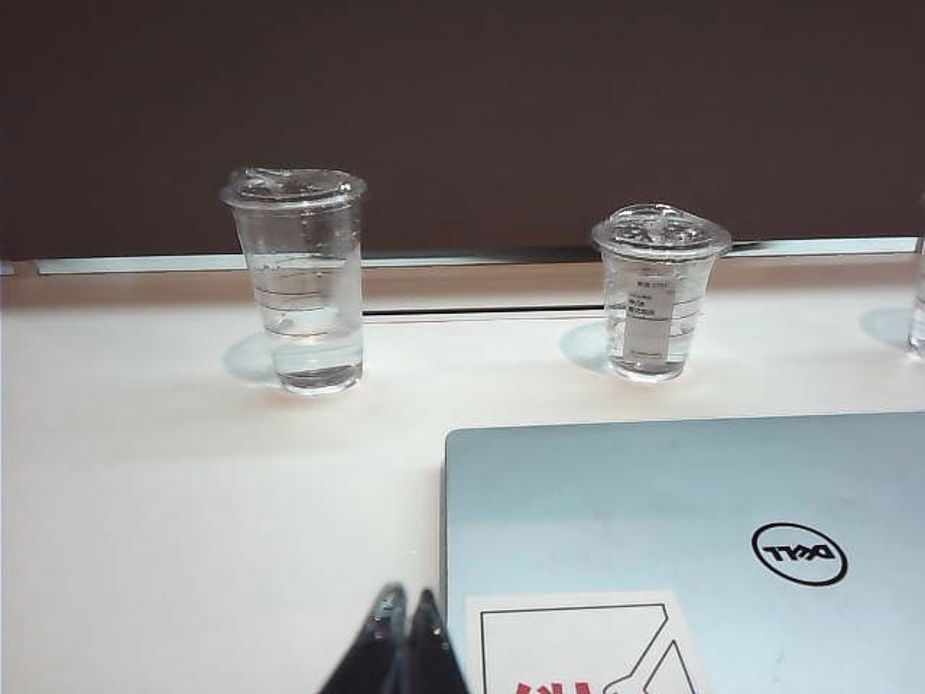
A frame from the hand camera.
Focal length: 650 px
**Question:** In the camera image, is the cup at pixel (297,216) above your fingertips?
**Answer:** yes

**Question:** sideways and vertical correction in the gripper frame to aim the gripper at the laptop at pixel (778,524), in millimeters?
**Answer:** 156 right and 152 down

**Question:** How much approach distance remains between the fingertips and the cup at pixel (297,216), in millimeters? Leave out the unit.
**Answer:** 334

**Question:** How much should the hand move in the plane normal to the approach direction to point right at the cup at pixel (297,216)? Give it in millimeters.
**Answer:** 105 left and 47 down

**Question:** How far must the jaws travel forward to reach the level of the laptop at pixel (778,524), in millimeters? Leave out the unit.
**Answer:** 177

